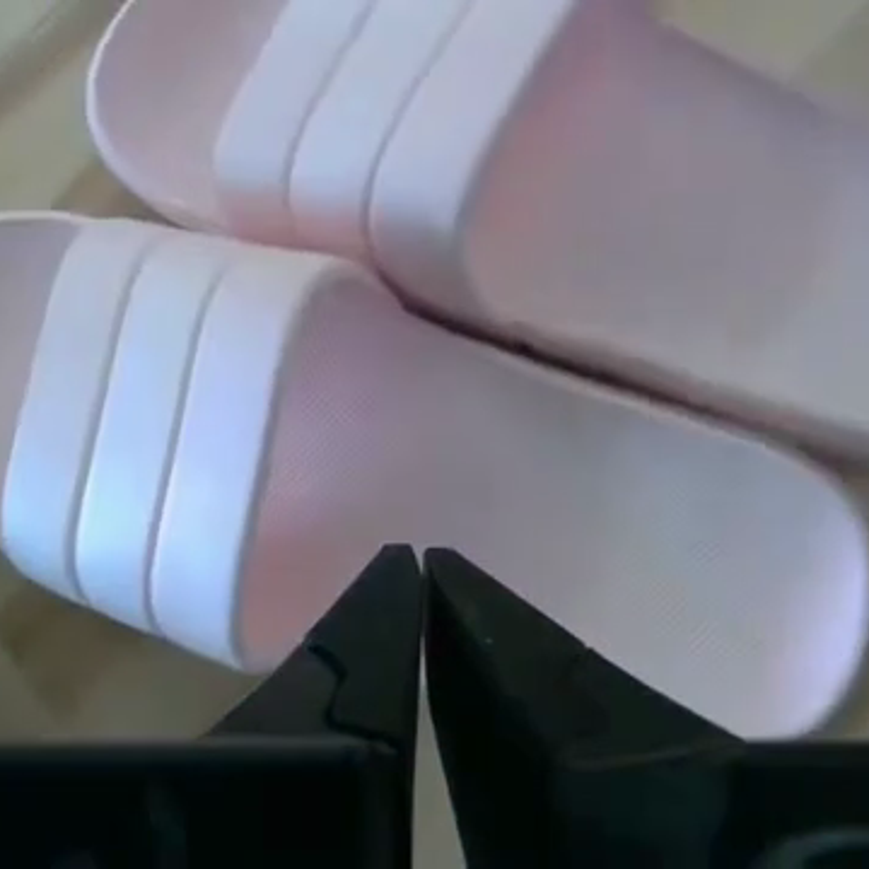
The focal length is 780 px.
Under 39 mm from my fingertips to the pale pink slide at pixel (203, 423)? Yes or no? No.
